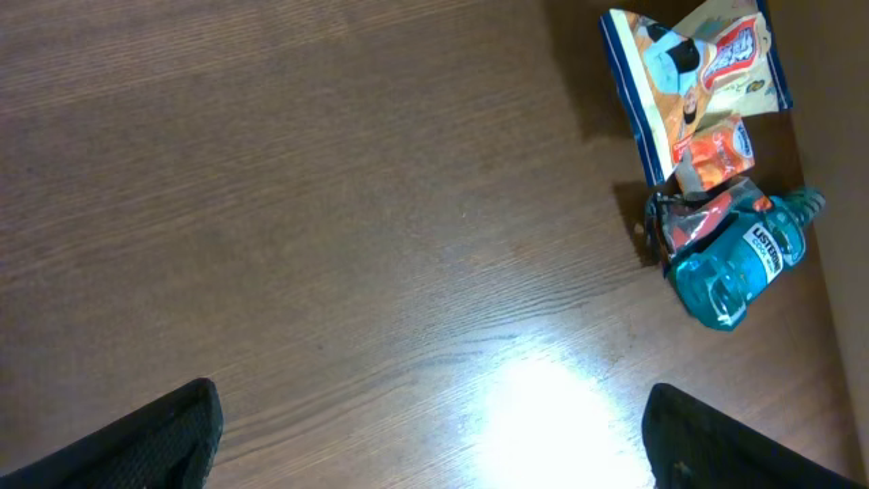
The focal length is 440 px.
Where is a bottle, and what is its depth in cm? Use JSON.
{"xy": [725, 273], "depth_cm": 39.4}
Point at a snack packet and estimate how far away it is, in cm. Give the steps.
Position in the image: (716, 155)
Edge pixels: (675, 175), (748, 138)
Size in the image = sqrt((748 - 675)**2 + (175 - 138)**2) = 82 px
Real size ~ 7.7 cm
Depth = focal length * real size / size in the image = 440 * 7.7 / 82 = 41.3 cm
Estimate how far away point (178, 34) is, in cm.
30.4
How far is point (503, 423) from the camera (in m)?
0.382
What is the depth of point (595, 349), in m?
0.406
